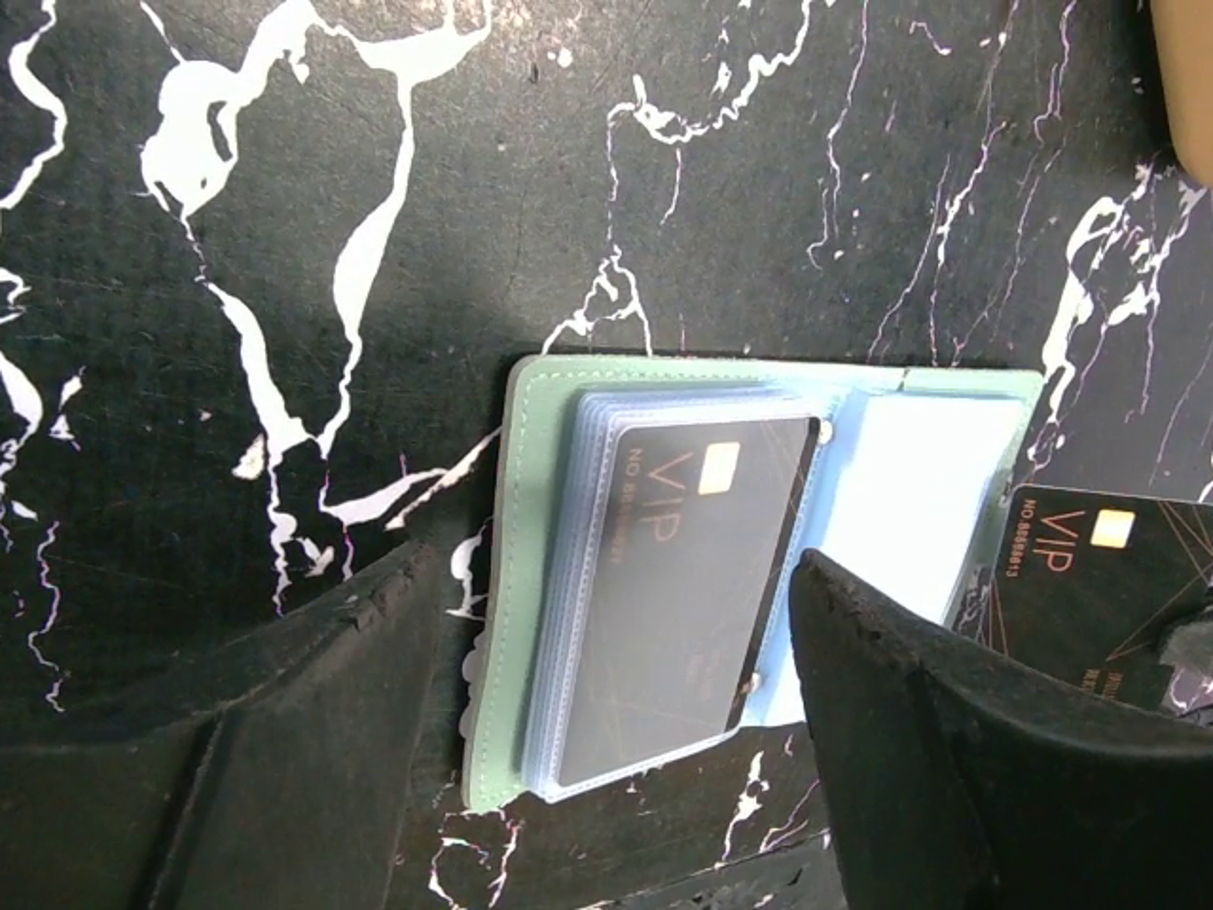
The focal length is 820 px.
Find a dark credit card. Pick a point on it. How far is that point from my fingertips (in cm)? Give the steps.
Where the fingertips would meet: pixel (611, 560), depth ~ 14.9 cm
Dark credit card: pixel (1104, 564), depth ~ 22.0 cm
Ahead = object depth - fingertip depth = 22.0 - 14.9 = 7.1 cm
Right of the fingertips ~ 13.2 cm
Down from the fingertips ~ 1.0 cm
Total distance = sqrt(ahead**2 + right**2 + down**2) = sqrt(7.1**2 + 13.2**2 + 1.0**2) = 15.0 cm
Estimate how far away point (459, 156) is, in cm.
13.1
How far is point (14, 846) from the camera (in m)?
0.050
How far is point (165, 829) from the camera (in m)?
0.061
